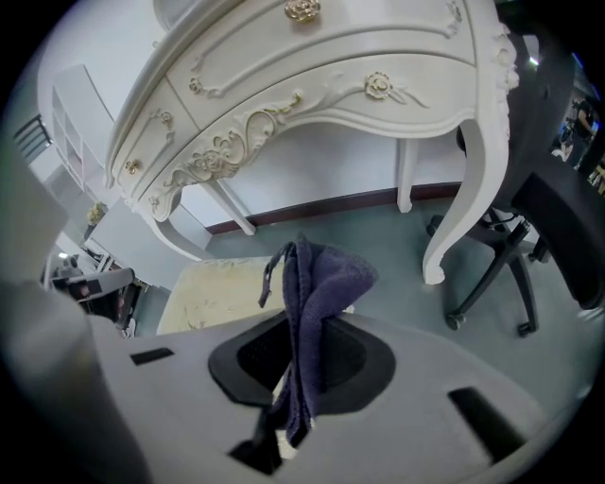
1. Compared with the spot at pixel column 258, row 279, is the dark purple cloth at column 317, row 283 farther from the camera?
no
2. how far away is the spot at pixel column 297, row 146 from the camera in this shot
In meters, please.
That's 0.562 m.
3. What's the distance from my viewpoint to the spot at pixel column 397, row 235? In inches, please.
It's 23.7 in away.
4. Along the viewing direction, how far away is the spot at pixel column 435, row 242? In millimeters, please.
The depth is 321 mm.
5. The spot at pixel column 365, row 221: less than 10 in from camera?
no
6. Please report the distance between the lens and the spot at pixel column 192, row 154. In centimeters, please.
Roughly 18.9 cm.
